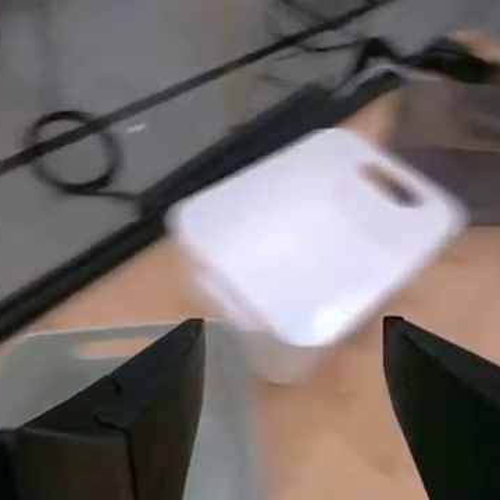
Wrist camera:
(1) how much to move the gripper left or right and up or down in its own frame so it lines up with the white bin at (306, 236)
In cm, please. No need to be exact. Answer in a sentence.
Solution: The gripper should go 4 cm to the right and 7 cm down.
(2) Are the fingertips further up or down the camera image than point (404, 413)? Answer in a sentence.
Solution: In the camera image, the fingertips appear further up.
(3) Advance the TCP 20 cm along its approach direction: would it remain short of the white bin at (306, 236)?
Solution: Yes
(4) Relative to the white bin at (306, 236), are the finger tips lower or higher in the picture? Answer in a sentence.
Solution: In the picture, the finger tips appear lower than the white bin at (306, 236).
